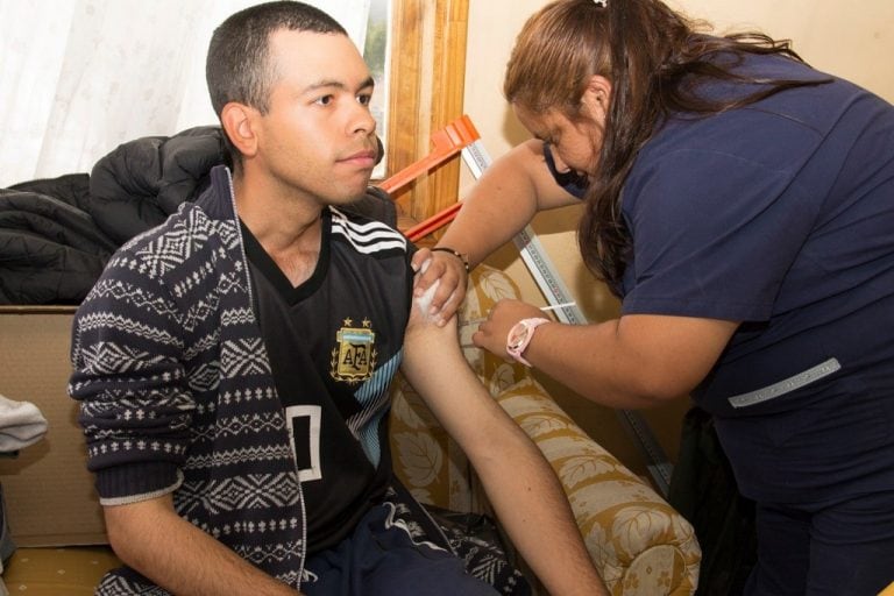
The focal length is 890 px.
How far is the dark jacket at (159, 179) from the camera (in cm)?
178.1
